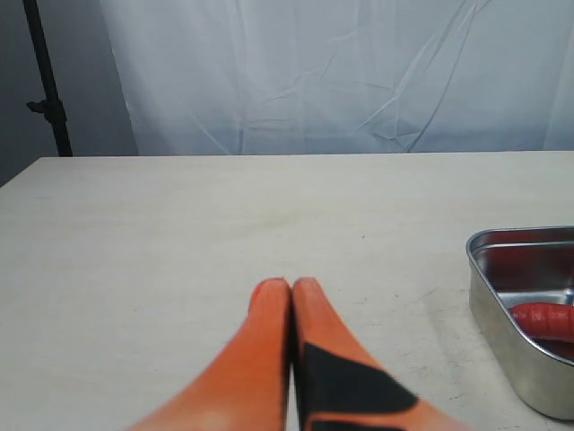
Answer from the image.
Q: Pushing it toward the image centre, which direction does the red sausage @ [542, 319] go: left or right?
A: left
Q: Drag the steel lunch box @ [503, 310] horizontally toward the nearest side edge of the frame. Which of its sides is at the front, right or left?
A: right
